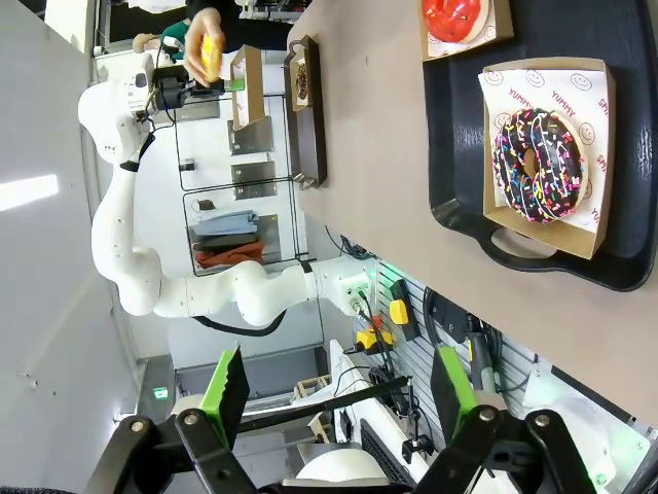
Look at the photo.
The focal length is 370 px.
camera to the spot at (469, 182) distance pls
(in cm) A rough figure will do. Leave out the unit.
40
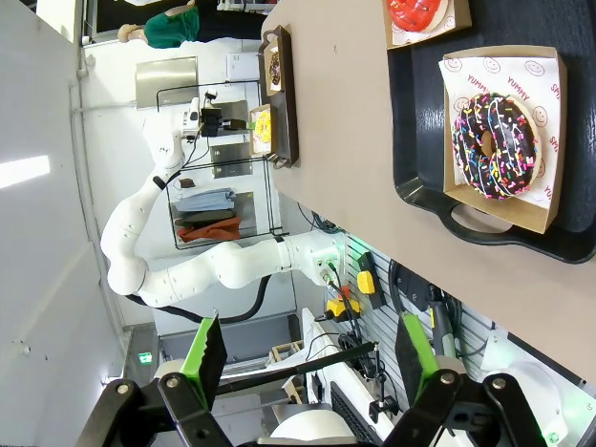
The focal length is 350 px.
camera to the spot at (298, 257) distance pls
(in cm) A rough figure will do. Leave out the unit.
107
